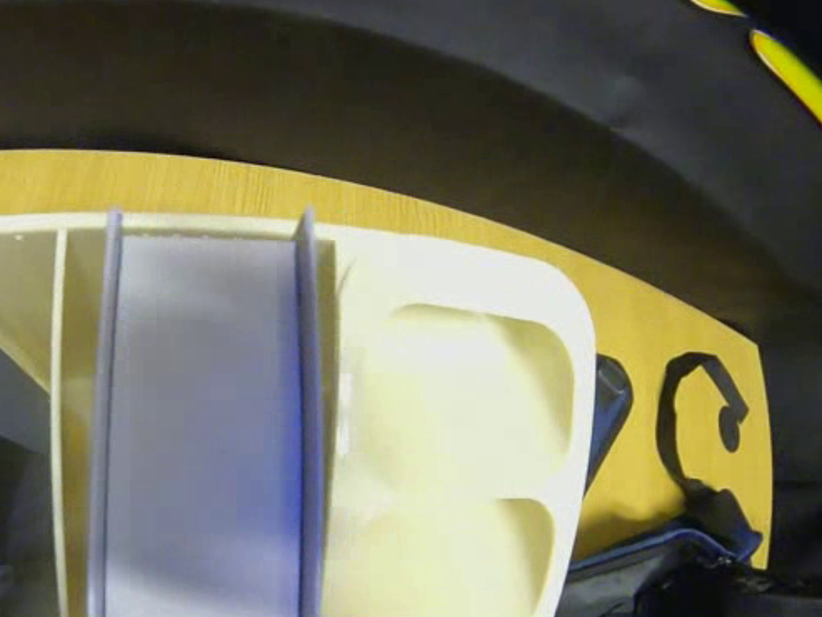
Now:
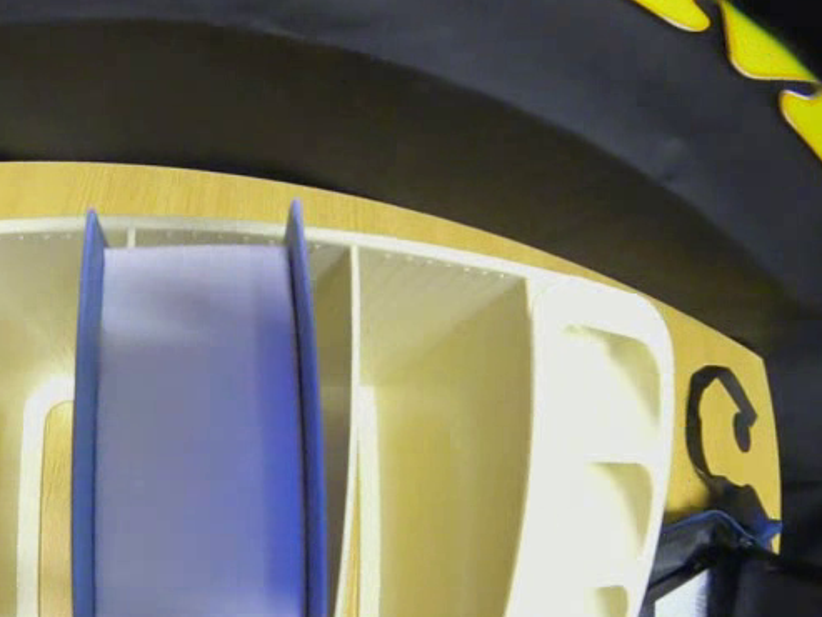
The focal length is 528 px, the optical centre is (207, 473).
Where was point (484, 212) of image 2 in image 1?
[407, 176]
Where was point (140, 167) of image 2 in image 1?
[19, 151]
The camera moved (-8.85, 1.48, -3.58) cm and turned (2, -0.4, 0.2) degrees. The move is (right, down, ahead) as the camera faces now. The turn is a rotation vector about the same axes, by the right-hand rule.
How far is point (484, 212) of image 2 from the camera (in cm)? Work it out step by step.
In image 1: (407, 176)
Lens distortion: too large to triangulate
Depth ≈ 35.8 cm
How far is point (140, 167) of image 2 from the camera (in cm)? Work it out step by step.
In image 1: (19, 151)
Lens distortion: too large to triangulate
Depth ≈ 36.2 cm
